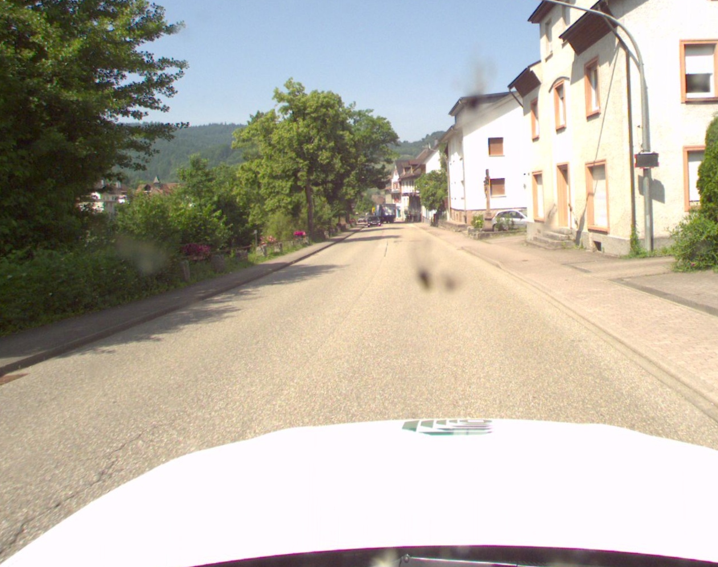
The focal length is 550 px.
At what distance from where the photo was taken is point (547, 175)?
21912mm

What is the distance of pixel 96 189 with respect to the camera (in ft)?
46.2

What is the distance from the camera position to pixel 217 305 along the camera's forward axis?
11446 millimetres

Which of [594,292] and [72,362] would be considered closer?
[72,362]

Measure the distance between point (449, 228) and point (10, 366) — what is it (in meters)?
40.6

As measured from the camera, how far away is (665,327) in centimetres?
644

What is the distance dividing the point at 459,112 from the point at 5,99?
37.8 metres

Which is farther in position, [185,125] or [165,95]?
[185,125]

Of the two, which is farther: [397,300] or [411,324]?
[397,300]

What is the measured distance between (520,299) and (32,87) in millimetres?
9368

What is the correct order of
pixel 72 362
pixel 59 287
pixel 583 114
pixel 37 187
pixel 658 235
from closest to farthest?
pixel 72 362, pixel 59 287, pixel 37 187, pixel 658 235, pixel 583 114

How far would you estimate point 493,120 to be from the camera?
38165 millimetres

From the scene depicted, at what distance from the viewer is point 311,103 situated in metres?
33.2

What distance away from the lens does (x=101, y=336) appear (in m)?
8.88

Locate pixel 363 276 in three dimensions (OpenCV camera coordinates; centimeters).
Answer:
(23, -21, 1458)

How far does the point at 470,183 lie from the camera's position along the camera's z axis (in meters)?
39.0

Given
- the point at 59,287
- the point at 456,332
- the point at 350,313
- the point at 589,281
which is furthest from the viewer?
the point at 589,281

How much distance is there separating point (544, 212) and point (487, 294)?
45.8ft

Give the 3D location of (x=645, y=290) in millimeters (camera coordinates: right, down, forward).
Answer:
(5051, 136, 9120)

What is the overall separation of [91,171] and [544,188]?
55.3ft

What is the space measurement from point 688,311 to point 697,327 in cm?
104

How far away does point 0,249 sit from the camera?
10936mm

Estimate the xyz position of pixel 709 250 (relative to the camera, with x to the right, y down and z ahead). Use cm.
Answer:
(722, -63, 1043)
